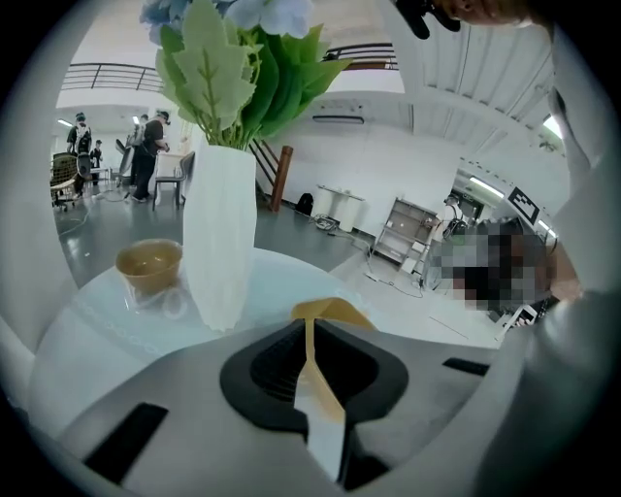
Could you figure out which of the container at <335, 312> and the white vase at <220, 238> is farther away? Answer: the container
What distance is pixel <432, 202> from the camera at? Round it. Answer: 2.30 m
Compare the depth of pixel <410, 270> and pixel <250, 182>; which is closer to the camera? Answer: pixel <250, 182>
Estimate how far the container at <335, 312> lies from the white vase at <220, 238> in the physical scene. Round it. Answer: 0.20 m
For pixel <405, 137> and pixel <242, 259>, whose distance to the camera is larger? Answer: pixel <405, 137>
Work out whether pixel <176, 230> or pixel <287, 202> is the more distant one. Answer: pixel <287, 202>
